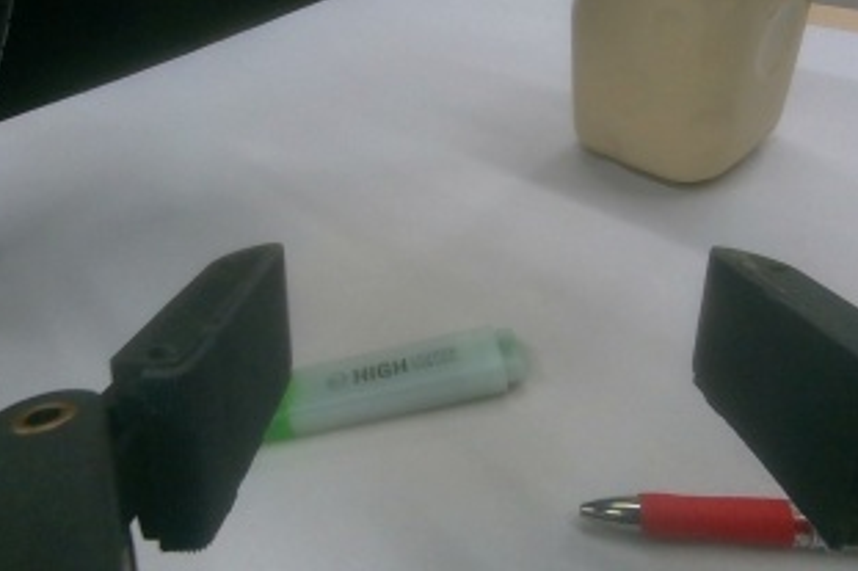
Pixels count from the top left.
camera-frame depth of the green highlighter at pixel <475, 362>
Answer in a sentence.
The z-distance from the camera to the green highlighter at pixel <475, 362> is 20.3 centimeters.
